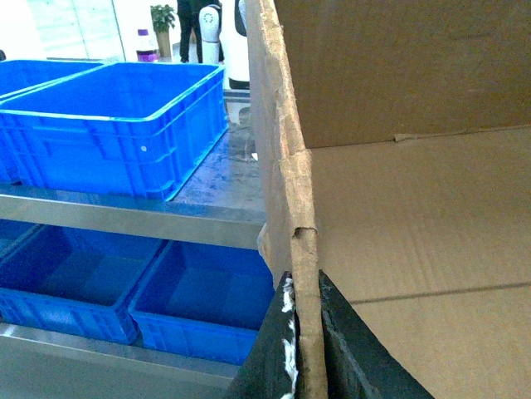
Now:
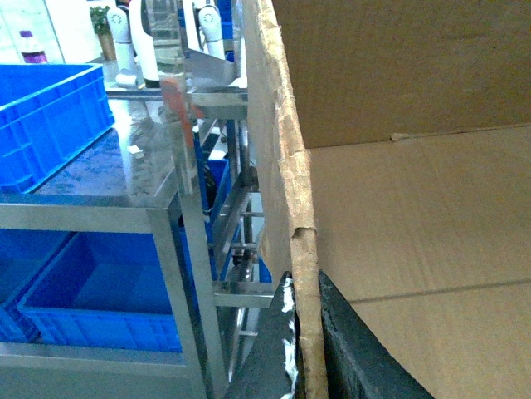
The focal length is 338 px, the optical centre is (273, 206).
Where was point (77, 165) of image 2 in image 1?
[206, 170]
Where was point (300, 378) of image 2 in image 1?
on the gripper
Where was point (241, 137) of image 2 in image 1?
hidden
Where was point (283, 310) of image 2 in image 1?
on the gripper
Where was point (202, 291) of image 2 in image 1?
hidden
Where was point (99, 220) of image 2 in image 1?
[251, 236]
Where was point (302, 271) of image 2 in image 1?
moved
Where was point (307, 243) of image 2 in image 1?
moved
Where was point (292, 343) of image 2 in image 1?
on the gripper
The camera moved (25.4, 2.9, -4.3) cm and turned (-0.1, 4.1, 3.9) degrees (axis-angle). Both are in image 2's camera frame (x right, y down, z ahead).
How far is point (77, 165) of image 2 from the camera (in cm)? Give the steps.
Same point in image 1: (206, 170)
Lens distortion: small
Corrected for the turn = (206, 170) rotated by (0.1, -4.1, -3.9) degrees = (178, 174)
Shift in x = 178 - 77 = 101 px
Pixels from centre = 178 - 273 = -95 px
Depth = (focal length · move right - pixels from centre · move ahead) / shift = (338 · 25.4 - (-95) · (-4.3)) / 101 = (8585.2 - 408.5) / 101 = 8176.7 / 101 = 81.0 cm
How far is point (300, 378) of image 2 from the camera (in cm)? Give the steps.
Same point in image 1: it moves with the camera, so can't triangulate
Depth by eye ≈ 7.0 cm
